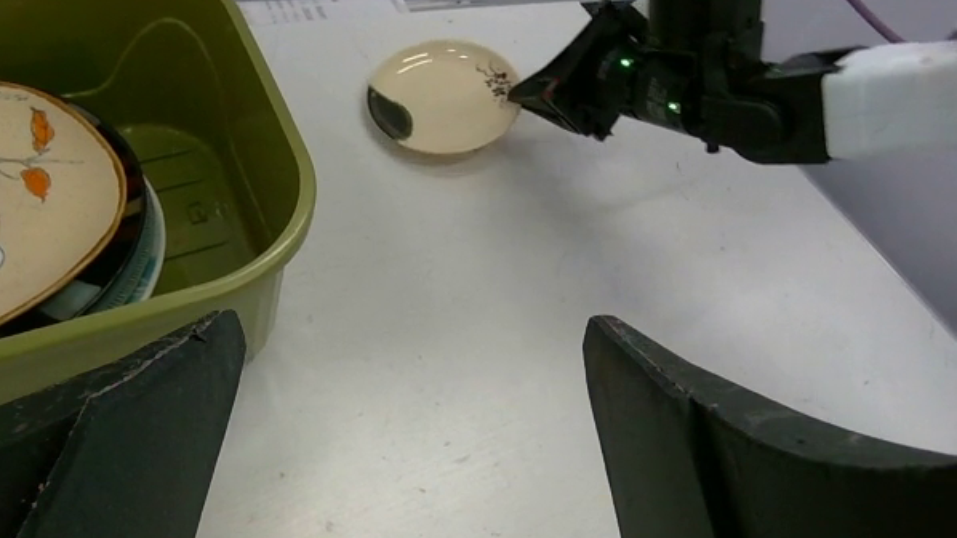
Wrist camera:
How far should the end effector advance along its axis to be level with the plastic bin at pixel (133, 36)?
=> 32.3 centimetres
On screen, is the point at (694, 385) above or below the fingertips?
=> below
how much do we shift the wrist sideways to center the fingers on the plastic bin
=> 21.2 centimetres left
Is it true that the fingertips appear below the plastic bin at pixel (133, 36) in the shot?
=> yes
